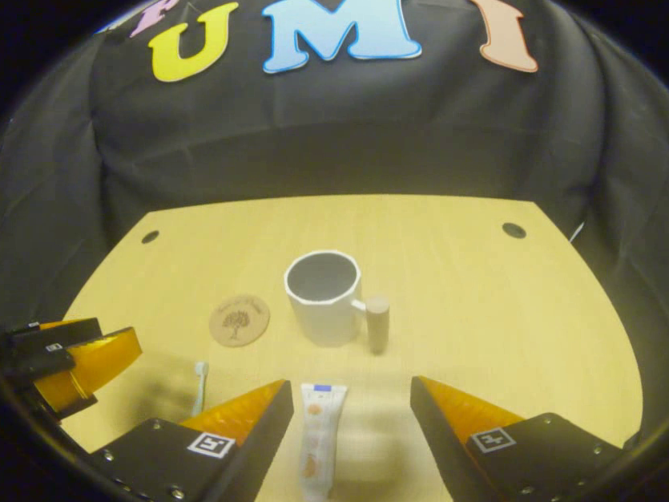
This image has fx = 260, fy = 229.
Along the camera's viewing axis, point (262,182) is 676 mm out.
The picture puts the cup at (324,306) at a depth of 249 mm.
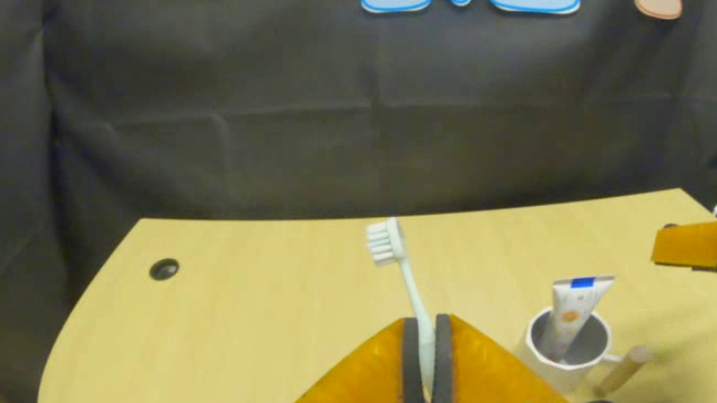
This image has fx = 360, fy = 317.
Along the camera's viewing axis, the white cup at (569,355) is 305 mm out.
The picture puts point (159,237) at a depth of 638 mm.
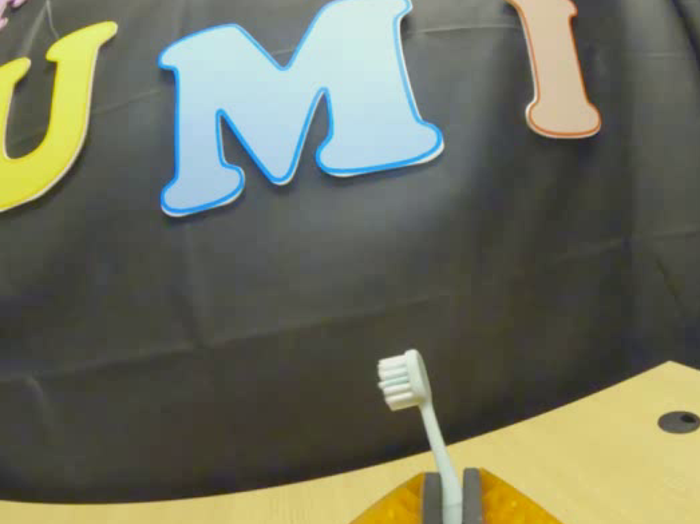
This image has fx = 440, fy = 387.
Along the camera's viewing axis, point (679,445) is 360 mm out.
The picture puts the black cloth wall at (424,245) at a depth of 602 mm.
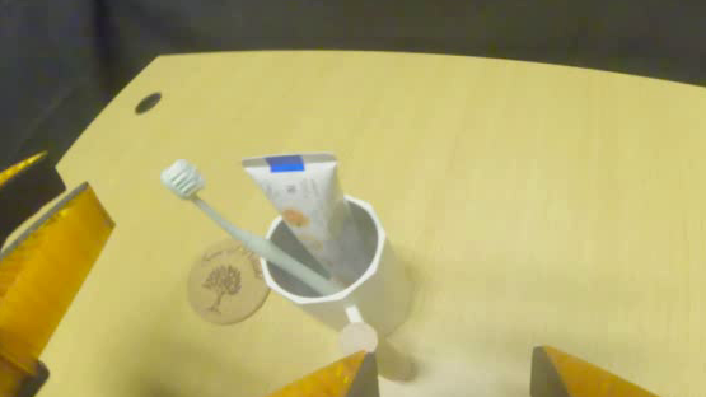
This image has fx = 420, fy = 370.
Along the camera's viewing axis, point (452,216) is 351 mm out.
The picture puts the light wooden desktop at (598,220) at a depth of 302 mm.
